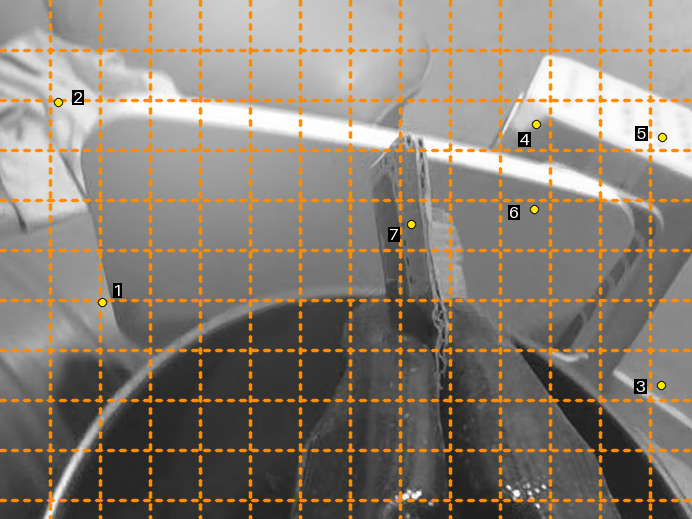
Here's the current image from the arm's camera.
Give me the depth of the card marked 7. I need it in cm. 8.6 cm
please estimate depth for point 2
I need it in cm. 62.8 cm
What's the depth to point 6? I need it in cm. 36.6 cm
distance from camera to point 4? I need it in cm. 61.4 cm
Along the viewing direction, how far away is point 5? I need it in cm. 62.5 cm
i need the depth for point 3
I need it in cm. 100.7 cm
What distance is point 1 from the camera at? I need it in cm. 44.9 cm
